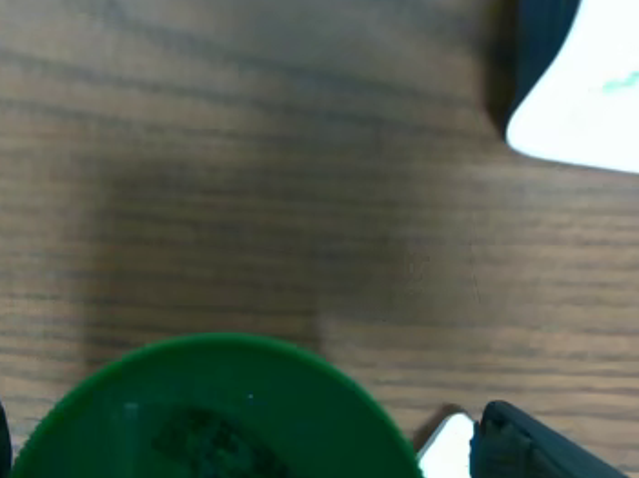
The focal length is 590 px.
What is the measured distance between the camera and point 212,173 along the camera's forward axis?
0.178 m

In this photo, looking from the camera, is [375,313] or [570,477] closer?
[570,477]

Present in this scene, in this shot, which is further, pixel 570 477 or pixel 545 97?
pixel 545 97

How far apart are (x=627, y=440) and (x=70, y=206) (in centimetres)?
17.5

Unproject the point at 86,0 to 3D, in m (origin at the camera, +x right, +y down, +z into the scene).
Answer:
(-0.077, -0.079, 0.185)

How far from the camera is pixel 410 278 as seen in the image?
18.1cm

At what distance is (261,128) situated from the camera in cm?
18.5

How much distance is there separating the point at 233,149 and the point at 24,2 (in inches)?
3.39

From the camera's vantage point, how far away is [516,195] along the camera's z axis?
0.194m

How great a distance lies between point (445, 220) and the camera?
0.188m

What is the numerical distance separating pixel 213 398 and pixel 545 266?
0.134m

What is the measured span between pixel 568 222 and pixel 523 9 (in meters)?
0.070

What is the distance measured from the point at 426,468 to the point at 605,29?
0.395ft

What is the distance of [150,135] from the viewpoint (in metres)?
0.178

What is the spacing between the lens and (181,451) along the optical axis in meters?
0.083

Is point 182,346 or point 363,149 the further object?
point 363,149

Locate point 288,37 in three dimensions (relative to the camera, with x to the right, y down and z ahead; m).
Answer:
(-0.011, -0.067, 0.194)

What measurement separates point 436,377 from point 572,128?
0.270 ft

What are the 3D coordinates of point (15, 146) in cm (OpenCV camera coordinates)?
(-9.3, -2.8, 17.0)

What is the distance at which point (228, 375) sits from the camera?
8.7 cm

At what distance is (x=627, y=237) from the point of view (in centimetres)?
19.7
